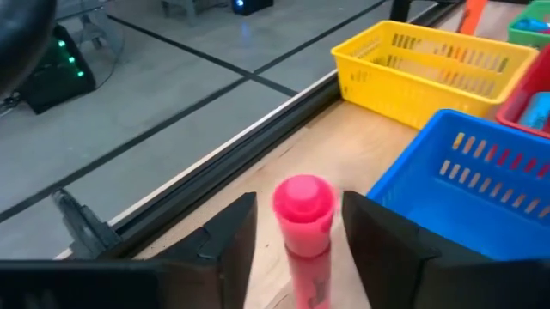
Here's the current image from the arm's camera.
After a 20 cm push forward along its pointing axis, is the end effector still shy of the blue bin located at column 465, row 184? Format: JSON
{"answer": false}
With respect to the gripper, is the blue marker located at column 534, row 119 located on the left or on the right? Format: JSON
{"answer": "right"}
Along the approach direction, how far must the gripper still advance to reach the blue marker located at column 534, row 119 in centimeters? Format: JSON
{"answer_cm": 13.9}
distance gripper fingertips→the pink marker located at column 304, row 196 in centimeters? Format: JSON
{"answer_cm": 3.3}
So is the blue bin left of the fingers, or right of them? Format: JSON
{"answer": "right"}
